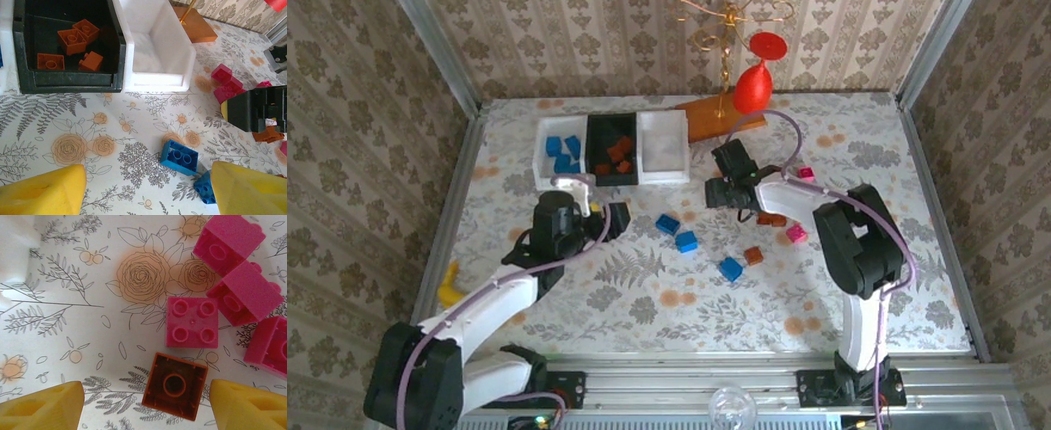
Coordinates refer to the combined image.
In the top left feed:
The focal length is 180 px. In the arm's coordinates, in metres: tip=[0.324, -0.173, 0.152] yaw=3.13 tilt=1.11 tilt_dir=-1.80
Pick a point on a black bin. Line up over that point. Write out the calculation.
Black bin: at (68, 82)
Spot straight below the gripper: (101, 201)
Offset right in the picture ≈ -0.066 m
Offset up in the picture ≈ 0.122 m
Picture right, in the arm's axes = (cos(yaw), sin(yaw)) = (cos(3.13), sin(3.13)) = (-1.000, 0.012)
Picture up, in the arm's axes = (-sin(yaw), cos(yaw)) = (-0.012, -1.000)
Move = offset right × picture right + offset up × picture up = -0.066 × (-1.000, 0.012) + 0.122 × (-0.012, -1.000) = (0.065, -0.123) m
Target = tip + move = (0.324, -0.173) + (0.065, -0.123) = (0.389, -0.296) m
Distance to move = √(0.065² + (-0.123)²) = 0.139 m
Lined up before the move (within 0.02 m)? 0.139 ≥ 0.02, so no
